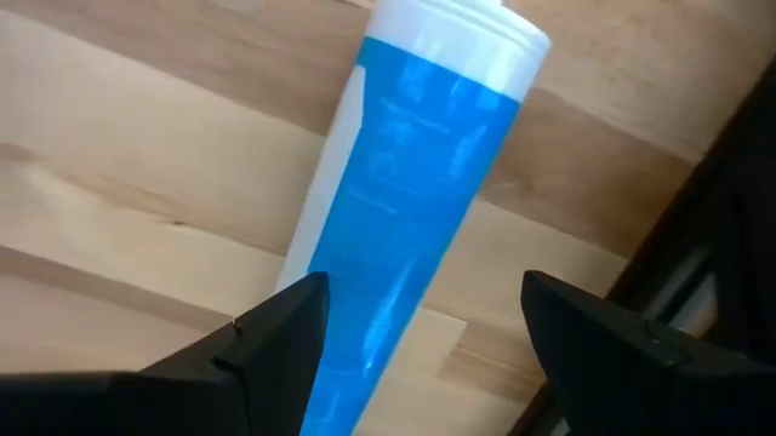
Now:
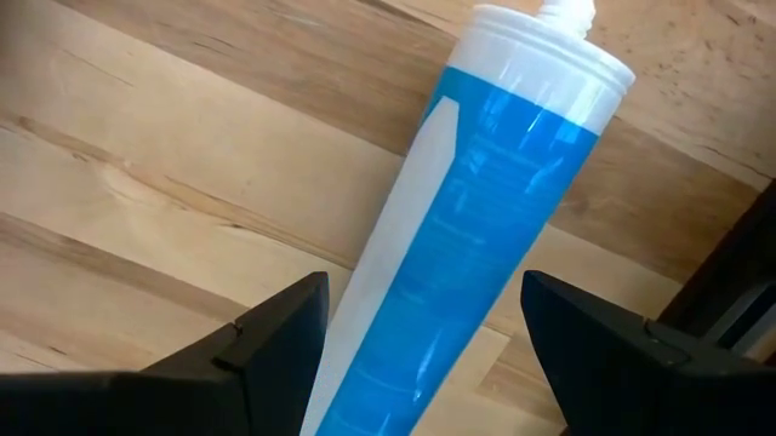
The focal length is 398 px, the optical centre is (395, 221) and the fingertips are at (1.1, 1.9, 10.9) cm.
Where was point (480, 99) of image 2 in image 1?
[396, 68]
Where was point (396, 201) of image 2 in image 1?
[313, 181]
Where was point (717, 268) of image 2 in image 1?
[657, 241]
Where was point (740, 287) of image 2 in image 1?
[677, 261]
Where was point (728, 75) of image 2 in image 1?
[656, 51]
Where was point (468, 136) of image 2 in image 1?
[384, 110]
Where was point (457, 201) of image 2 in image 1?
[377, 174]
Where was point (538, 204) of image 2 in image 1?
[464, 174]
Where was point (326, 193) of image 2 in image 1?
[259, 181]
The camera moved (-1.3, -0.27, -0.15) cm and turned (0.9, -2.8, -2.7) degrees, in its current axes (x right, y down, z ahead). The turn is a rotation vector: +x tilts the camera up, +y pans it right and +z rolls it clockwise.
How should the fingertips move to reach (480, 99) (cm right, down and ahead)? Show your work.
Same point in image 1: (396, 68)
Lens distortion: small
Corrected for the turn = (396, 68) rotated by (-0.9, 2.8, 2.7) degrees = (422, 76)
Parallax in x = 422 - 480 = -58 px
Pixels from centre = 422 - 395 = 27 px
Depth = (focal length * move right - pixels from centre * move ahead) / parallax = (398 * (-1.3) - 27 * (-0.15)) / (-58) = (-517.4 - (-4.05)) / (-58) = -513.35 / (-58) = 8.9 cm
Right of the camera = (x - centre x) * depth / focal length = (480 - 395) * 8.9 / 398 = 1.9 cm
Down from the camera = (y - centre y) * depth / focal length = (99 - 221) * 8.9 / 398 = -2.7 cm
From the fingertips = (right, down, depth) - fingertips = (1.9, -2.7, 8.9) - (1.1, 1.9, 10.9) = (0.8, -4.6, -2.0) cm
Is that point where the fingertips would close? no
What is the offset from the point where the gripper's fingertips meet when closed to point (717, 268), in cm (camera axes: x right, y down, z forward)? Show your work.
Same point in image 1: (657, 241)
Lens distortion: small
Corrected for the turn = (657, 241) rotated by (-0.9, 2.8, 2.7) degrees = (685, 261)
Parallax in x = 685 - 717 = -32 px
Pixels from centre = 685 - 395 = 290 px
Depth = (focal length * move right - pixels from centre * move ahead) / parallax = (398 * (-1.3) - 290 * (-0.15)) / (-32) = (-517.4 - (-43.5)) / (-32) = -473.9 / (-32) = 14.8 cm
Right of the camera = (x - centre x) * depth / focal length = (717 - 395) * 14.8 / 398 = 12.0 cm
Down from the camera = (y - centre y) * depth / focal length = (268 - 221) * 14.8 / 398 = 1.7 cm
From the fingertips = (right, down, depth) - fingertips = (12.0, 1.7, 14.8) - (1.1, 1.9, 10.9) = (10.9, -0.2, 3.9) cm
Is that point where the fingertips would close? no
